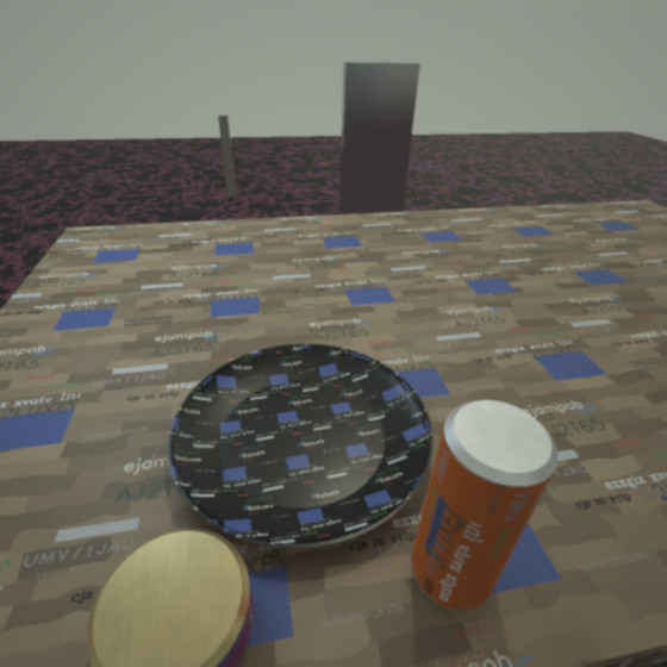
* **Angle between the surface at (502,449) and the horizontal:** 0 degrees
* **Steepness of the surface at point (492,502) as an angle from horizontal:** 90 degrees
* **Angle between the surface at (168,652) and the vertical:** 90 degrees
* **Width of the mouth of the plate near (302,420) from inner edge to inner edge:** 0.21 m
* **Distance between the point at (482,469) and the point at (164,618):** 0.18 m
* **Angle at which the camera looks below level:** 36 degrees
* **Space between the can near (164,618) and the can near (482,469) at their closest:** 0.10 m
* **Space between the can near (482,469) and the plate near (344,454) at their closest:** 0.02 m
